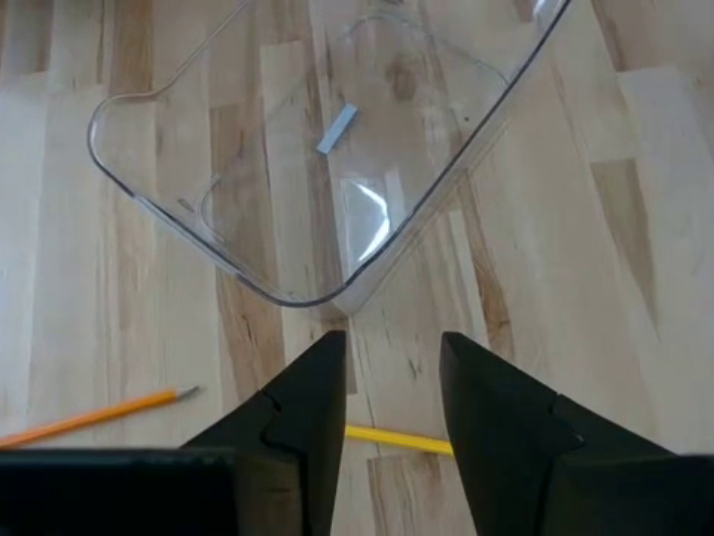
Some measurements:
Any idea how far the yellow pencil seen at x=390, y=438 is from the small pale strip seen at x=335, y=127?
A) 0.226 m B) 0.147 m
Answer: A
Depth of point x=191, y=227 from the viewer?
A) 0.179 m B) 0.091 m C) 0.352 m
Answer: C
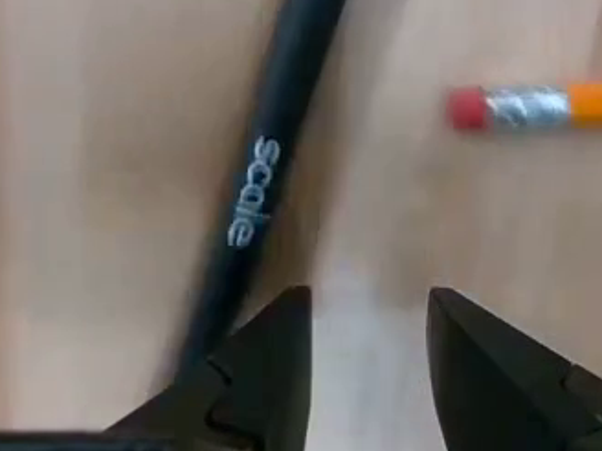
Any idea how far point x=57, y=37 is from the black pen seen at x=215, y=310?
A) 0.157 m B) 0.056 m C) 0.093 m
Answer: B
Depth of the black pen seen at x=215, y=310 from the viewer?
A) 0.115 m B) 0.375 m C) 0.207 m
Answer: A
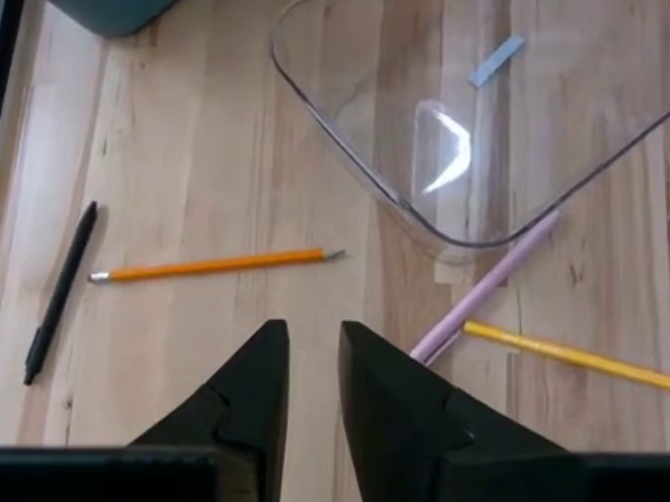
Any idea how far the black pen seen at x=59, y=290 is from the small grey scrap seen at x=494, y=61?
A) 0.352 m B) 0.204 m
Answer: A
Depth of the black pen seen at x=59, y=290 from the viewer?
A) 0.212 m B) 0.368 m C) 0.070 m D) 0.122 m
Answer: B
